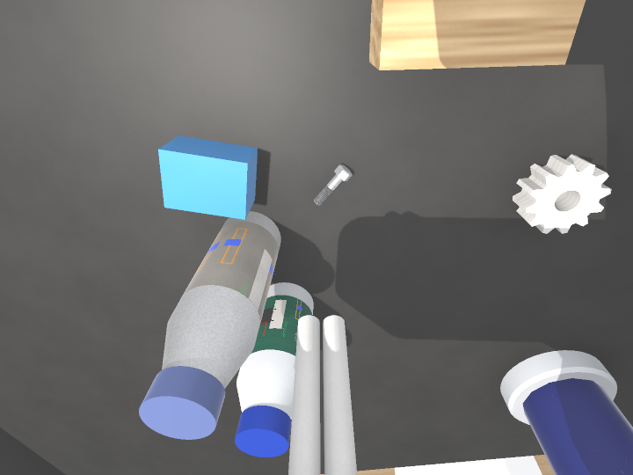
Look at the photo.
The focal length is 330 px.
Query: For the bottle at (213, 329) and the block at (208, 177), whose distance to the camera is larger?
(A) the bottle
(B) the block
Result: (B) the block
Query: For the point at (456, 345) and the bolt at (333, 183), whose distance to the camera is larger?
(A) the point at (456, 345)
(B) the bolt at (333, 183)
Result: (A) the point at (456, 345)
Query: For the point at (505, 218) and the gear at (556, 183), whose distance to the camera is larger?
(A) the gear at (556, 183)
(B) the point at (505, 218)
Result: (B) the point at (505, 218)
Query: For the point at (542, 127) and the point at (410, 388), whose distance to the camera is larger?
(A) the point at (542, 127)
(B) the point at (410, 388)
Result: (B) the point at (410, 388)
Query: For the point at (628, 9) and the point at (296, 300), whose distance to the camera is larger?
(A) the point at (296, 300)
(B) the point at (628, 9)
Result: (A) the point at (296, 300)
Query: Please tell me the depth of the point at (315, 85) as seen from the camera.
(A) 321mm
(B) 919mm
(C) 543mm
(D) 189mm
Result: (D) 189mm
